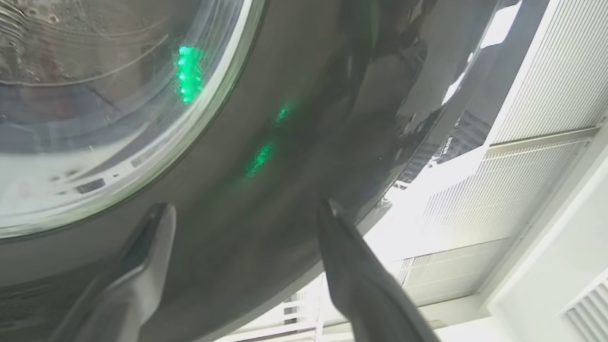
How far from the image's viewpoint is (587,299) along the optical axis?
6.644 feet

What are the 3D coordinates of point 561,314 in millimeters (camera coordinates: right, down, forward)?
(1387, 778, 2162)

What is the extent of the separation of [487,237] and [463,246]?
13.8 centimetres

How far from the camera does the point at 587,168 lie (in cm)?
184.4

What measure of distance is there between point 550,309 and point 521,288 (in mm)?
184

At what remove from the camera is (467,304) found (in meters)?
2.596

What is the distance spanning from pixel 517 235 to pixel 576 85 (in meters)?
1.010

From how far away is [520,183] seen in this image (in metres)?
1.897

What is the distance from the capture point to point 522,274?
2.350m

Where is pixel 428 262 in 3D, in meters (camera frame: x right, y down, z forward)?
(0.707, 0.522, 2.209)

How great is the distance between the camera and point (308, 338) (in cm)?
223.1

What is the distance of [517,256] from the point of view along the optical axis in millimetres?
2308

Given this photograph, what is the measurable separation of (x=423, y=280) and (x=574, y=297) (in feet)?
2.387

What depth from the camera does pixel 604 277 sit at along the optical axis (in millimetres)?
1921

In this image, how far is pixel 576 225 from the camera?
6.603 feet

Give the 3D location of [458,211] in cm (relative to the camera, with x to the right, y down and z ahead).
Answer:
(76.2, 20.2, 193.6)
